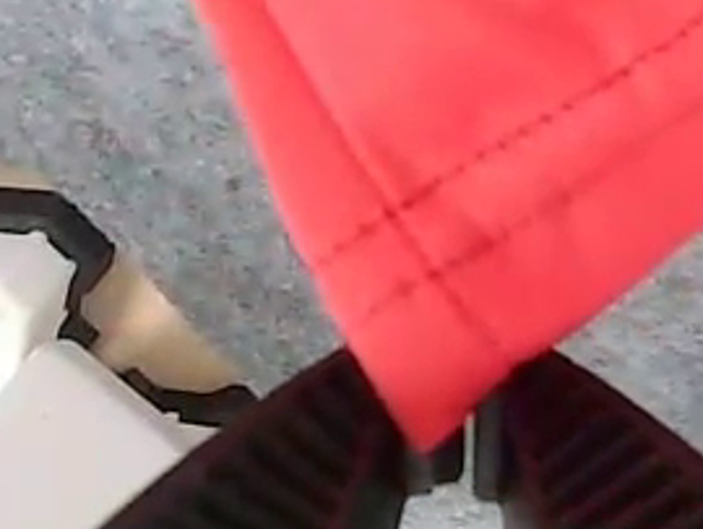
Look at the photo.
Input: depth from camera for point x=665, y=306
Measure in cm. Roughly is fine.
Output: ~19 cm
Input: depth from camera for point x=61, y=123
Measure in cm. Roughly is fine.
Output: ~21 cm
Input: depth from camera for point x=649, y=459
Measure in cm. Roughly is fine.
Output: ~10 cm
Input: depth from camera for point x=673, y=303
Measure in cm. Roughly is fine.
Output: ~19 cm
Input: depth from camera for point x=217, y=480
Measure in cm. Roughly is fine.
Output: ~10 cm
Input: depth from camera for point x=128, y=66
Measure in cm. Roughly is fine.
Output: ~20 cm
